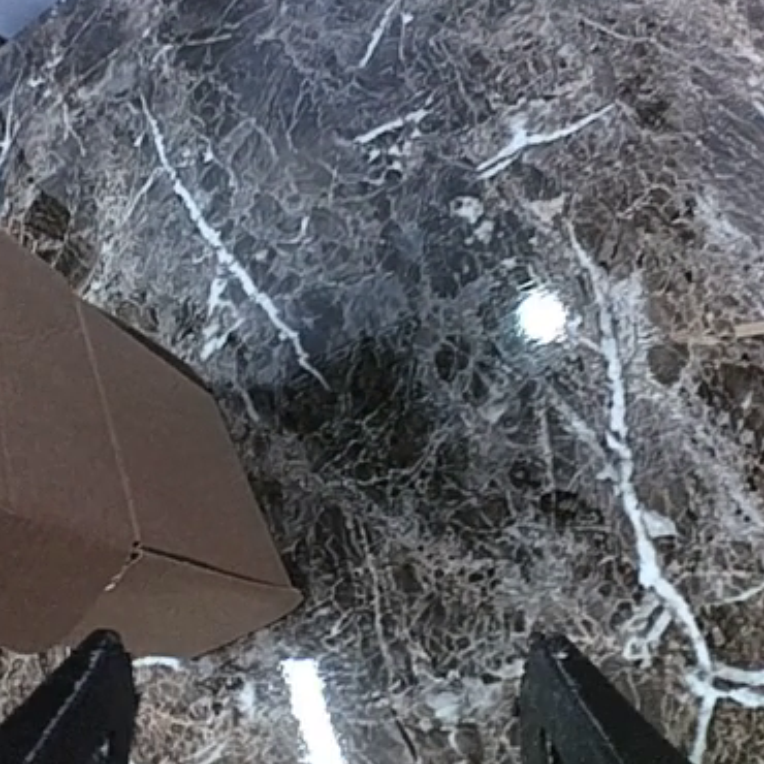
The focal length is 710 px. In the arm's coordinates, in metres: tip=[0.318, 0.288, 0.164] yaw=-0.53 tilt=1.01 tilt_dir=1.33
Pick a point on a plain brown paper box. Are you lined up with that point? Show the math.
Plain brown paper box: at (110, 515)
Where the gripper would land, going straight down: (518, 662)
Error right in the image ≈ -0.085 m
Error up in the image ≈ 0.038 m
Image right, in the arm's axes = (cos(yaw), sin(yaw)) = (cos(-0.53), sin(-0.53)) = (0.863, -0.506)
Image up, in the arm's axes = (-sin(yaw), cos(yaw)) = (0.506, 0.863)
Move = error right × image right + error up × image up = -0.085 × (0.863, -0.506) + 0.038 × (0.506, 0.863) = (-0.054, 0.076) m
New position = tip + move = (0.318, 0.288) + (-0.054, 0.076) = (0.264, 0.364) m
Length of the move = √((-0.054)² + 0.076²) = 0.093 m
Lined up (within 0.02 m)? 0.093 ≥ 0.02, so no
